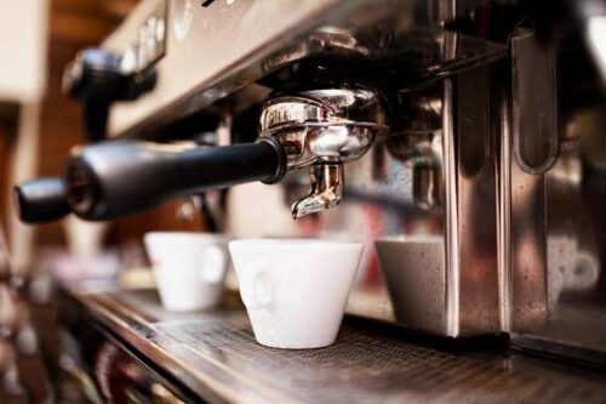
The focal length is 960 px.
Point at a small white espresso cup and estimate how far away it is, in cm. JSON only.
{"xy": [295, 288], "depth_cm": 50.6}
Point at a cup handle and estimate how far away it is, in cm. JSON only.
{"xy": [257, 289], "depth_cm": 51.1}
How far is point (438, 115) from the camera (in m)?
0.545
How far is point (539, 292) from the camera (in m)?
0.533
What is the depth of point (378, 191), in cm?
60.3
